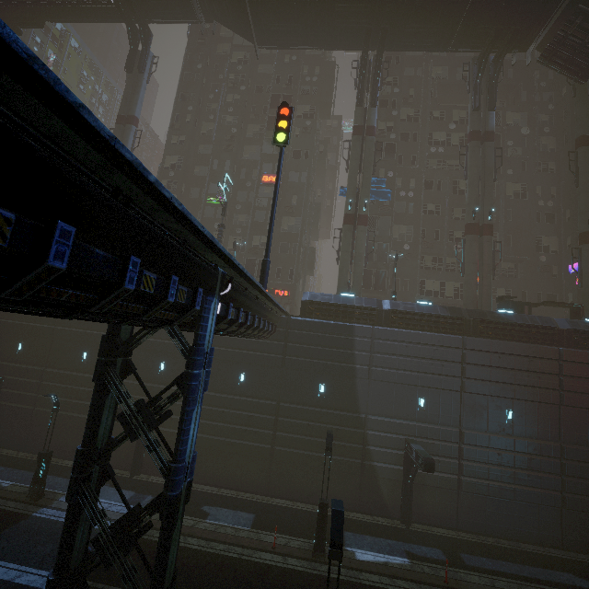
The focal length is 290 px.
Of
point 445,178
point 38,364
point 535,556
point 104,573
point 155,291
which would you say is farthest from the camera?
point 445,178

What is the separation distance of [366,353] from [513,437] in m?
10.4

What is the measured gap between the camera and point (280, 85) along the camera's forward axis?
119 feet

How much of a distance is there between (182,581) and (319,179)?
4341cm

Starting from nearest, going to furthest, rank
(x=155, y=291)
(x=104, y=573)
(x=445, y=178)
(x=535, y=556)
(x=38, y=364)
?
(x=155, y=291)
(x=104, y=573)
(x=535, y=556)
(x=38, y=364)
(x=445, y=178)

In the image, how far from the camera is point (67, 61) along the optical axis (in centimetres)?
5412

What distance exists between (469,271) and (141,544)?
28.2 metres

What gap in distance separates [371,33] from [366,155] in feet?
33.0

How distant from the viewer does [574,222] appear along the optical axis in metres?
30.1

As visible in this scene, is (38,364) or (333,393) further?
(38,364)

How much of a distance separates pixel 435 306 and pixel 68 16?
4694 centimetres

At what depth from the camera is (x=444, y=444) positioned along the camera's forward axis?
18922 mm

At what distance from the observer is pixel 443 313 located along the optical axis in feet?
68.8

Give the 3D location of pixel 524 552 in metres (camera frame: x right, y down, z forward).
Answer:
(13.10, 14.72, 16.80)

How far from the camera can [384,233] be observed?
1252 inches

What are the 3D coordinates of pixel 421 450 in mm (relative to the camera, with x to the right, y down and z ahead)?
(7331, 8972, 16938)

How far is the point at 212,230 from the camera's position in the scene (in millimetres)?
33625

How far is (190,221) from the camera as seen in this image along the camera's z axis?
17.9 ft

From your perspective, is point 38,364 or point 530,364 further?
point 38,364

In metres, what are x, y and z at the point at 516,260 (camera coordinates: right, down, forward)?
(23.70, -3.58, 31.41)

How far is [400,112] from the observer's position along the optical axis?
35.7 meters

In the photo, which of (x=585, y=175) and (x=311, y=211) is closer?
(x=585, y=175)

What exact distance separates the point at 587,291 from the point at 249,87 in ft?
137
